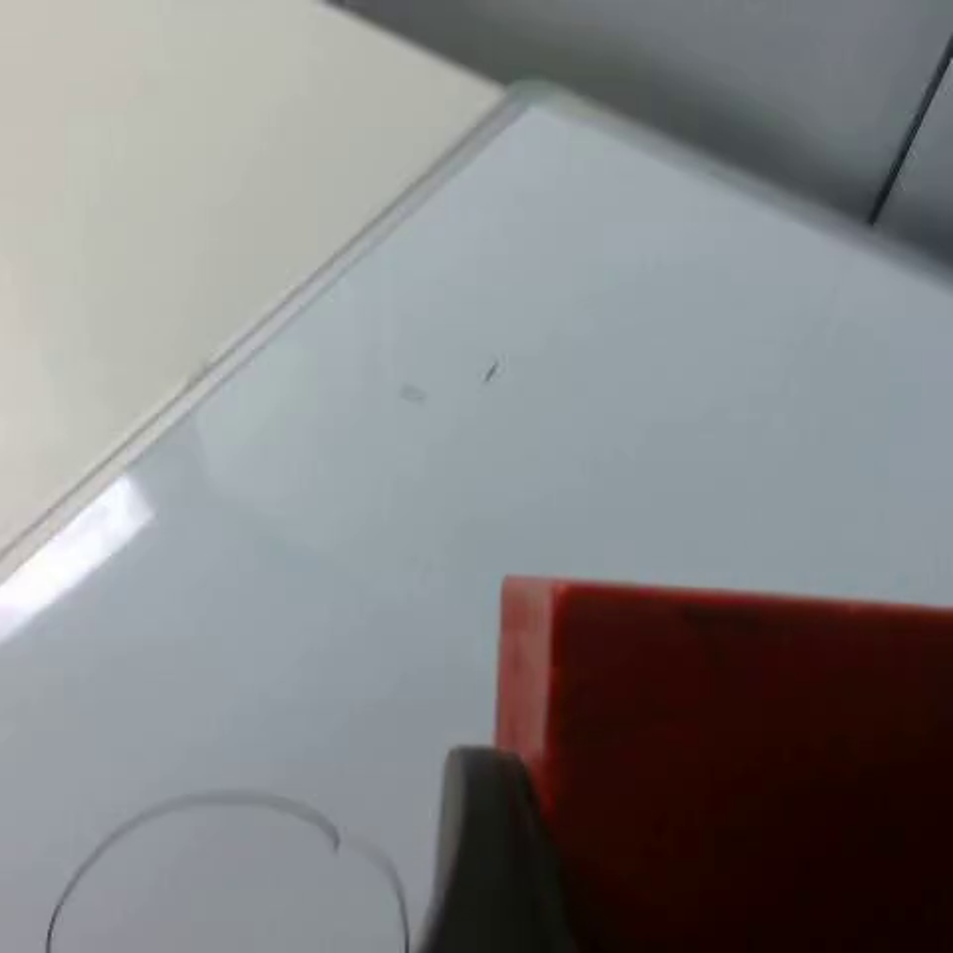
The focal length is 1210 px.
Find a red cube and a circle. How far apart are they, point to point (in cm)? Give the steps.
Red cube: at (735, 737), depth ~ 10.1 cm
Circle: at (215, 874), depth ~ 47.1 cm
Gap in the image plane ~ 14.3 cm
Depth gap = 47.1 - 10.1 = 37.0 cm
Distance = sqrt(gap in the image plane**2 + depth gap**2) = sqrt(14.3**2 + 37.0**2) = 39.7 cm
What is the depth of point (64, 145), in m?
0.713
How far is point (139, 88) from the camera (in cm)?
73.7
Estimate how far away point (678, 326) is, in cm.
60.5
